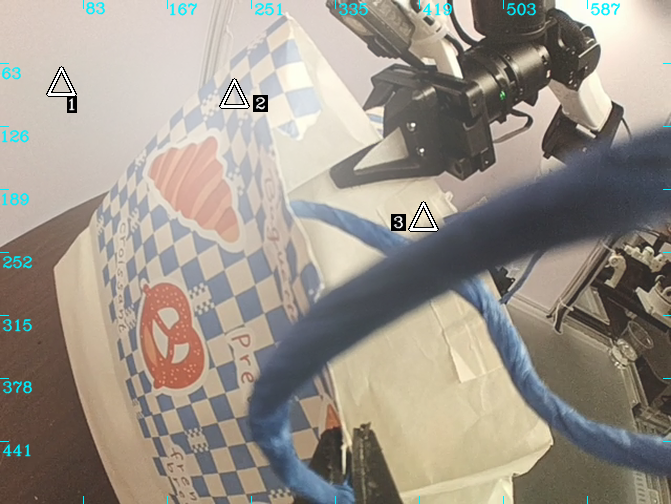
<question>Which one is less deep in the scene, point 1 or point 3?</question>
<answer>point 3</answer>
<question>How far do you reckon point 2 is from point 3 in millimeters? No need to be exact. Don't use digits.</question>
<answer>one hundred fifty-two millimetres</answer>
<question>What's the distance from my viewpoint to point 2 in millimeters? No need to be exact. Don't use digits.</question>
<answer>one hundred forty-seven millimetres</answer>
